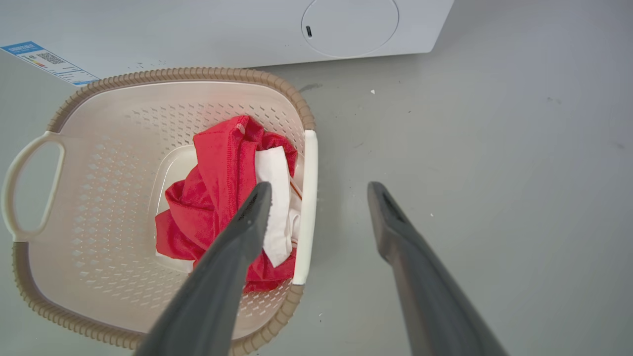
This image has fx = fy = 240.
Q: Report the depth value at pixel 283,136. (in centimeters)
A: Around 31.5 centimeters.
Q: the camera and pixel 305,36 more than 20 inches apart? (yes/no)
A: no
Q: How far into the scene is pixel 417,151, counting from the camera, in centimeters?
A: Close to 32.5 centimeters.
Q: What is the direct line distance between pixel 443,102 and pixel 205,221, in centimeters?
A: It comes to 35.0 centimeters.
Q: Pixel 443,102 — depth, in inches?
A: Its depth is about 13.2 inches.
